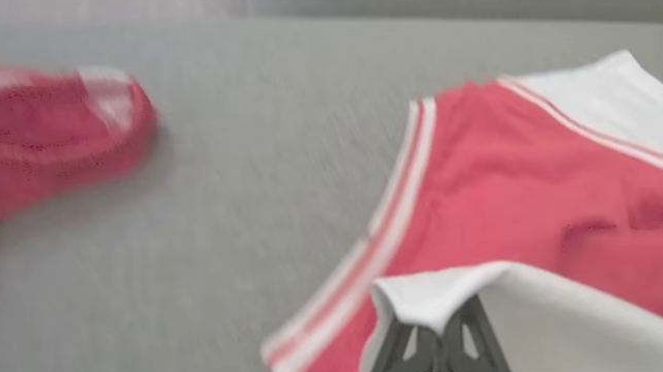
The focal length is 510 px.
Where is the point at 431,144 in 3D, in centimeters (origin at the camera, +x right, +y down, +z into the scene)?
(5.2, -2.2, 26.7)

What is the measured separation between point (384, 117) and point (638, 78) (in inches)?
7.71

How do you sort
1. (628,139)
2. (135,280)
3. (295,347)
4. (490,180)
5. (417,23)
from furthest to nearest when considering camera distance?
1. (417,23)
2. (628,139)
3. (490,180)
4. (135,280)
5. (295,347)

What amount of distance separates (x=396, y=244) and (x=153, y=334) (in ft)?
0.344

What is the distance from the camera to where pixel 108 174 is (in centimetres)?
25.8

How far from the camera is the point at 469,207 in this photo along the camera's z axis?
9.50 inches

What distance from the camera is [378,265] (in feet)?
0.723

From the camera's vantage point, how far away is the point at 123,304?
0.215 metres

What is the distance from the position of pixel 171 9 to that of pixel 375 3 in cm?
63.3

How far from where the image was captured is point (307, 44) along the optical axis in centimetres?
35.8

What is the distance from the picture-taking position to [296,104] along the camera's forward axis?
1.006 ft

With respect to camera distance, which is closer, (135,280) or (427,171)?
(135,280)

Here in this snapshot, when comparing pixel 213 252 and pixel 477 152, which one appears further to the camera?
pixel 477 152

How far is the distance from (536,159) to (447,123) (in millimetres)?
52

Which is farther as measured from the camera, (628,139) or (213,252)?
(628,139)

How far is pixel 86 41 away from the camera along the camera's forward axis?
0.347 meters

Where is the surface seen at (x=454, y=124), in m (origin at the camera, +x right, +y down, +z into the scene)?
(0.066, -0.034, 0.274)

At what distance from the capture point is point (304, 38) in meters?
0.364

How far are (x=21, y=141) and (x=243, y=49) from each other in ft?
0.473

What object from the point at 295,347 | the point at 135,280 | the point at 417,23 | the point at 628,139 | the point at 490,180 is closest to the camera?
the point at 295,347

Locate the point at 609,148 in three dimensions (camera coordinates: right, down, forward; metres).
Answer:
(0.160, -0.024, 0.275)

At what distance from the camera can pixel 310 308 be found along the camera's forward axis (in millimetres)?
213

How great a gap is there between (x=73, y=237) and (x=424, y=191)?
0.156 m
